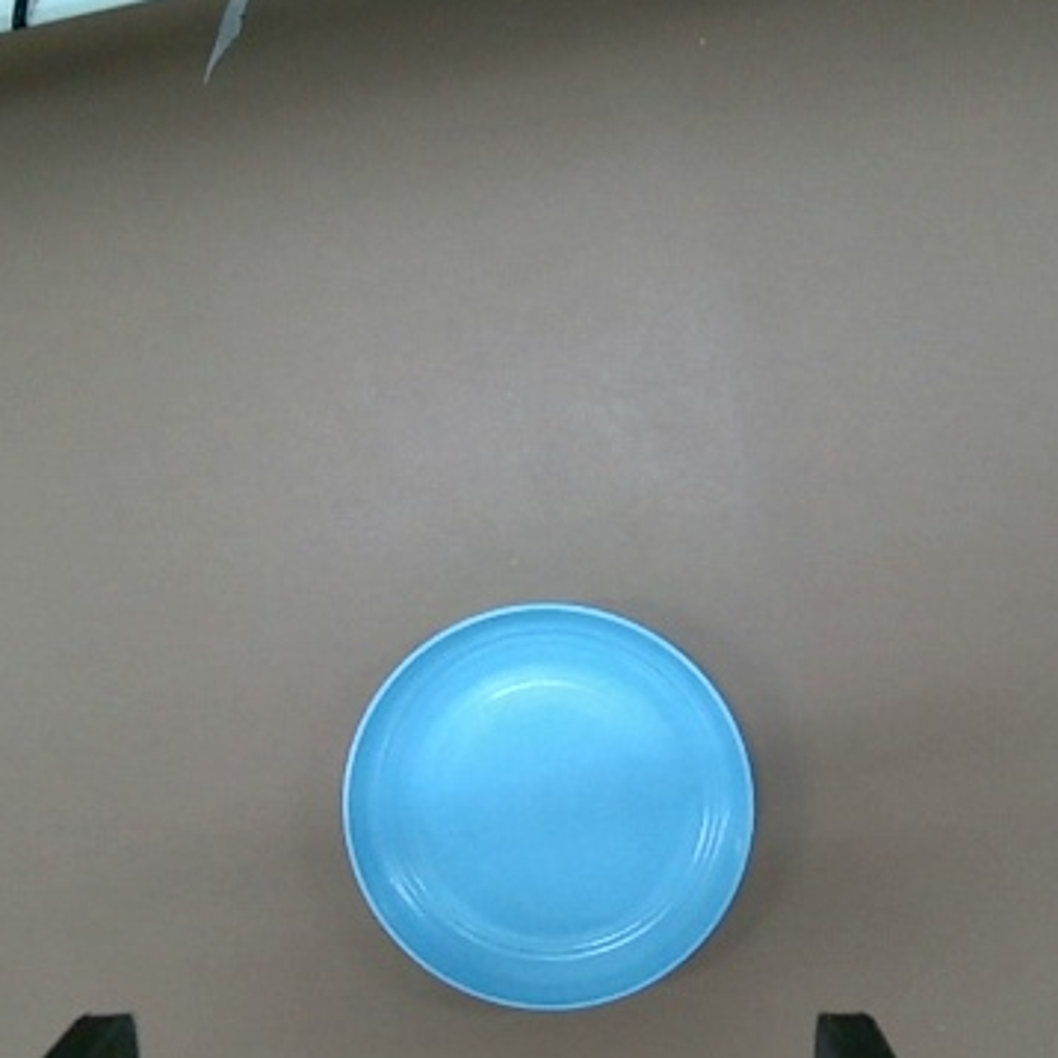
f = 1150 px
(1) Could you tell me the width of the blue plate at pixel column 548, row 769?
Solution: approx. 19.6 centimetres
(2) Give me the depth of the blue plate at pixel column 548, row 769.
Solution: approx. 57.0 centimetres
